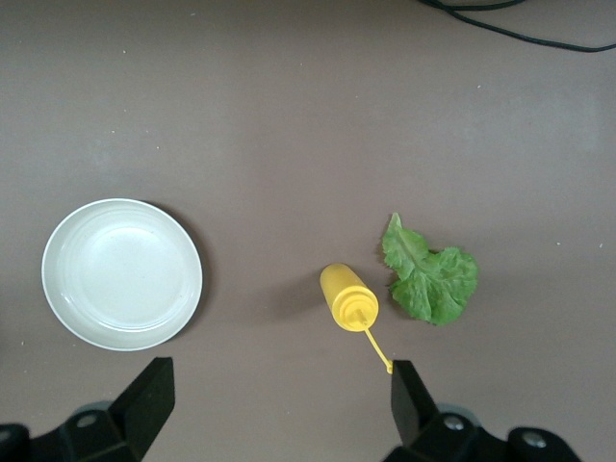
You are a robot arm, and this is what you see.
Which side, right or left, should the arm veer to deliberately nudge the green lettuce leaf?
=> right
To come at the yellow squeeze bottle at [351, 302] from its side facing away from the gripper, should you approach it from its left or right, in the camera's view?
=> right
